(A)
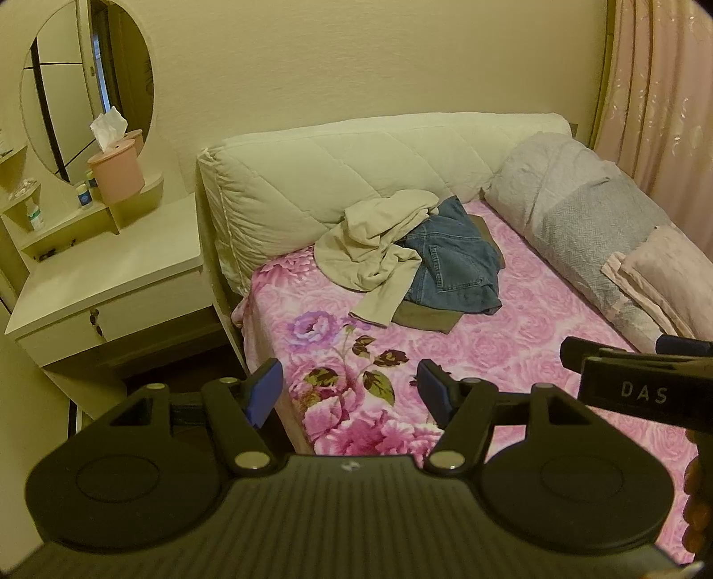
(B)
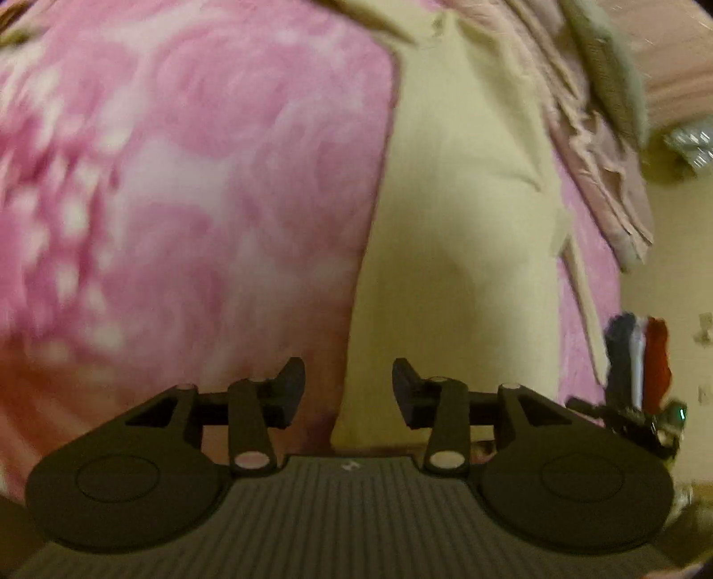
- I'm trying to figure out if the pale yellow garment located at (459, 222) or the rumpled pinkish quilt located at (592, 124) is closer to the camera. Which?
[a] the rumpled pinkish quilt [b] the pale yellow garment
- b
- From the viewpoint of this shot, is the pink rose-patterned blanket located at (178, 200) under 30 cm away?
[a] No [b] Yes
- b
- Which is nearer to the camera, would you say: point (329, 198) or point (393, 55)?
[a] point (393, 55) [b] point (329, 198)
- b
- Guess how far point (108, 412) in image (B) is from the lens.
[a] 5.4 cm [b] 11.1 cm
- b
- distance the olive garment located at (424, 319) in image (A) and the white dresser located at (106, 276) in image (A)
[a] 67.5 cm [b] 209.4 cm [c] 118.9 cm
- a
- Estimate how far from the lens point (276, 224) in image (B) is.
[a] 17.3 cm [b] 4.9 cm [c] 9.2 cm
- a
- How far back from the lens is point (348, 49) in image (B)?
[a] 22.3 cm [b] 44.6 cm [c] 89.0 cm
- a
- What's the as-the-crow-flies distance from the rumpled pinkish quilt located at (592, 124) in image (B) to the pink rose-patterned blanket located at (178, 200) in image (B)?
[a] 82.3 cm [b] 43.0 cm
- a
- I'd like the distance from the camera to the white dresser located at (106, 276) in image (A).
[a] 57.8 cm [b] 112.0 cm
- a
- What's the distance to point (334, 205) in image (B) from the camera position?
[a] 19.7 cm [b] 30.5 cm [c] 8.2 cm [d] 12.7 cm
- a
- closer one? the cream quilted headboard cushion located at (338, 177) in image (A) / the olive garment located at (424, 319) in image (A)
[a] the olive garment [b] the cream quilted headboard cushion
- a
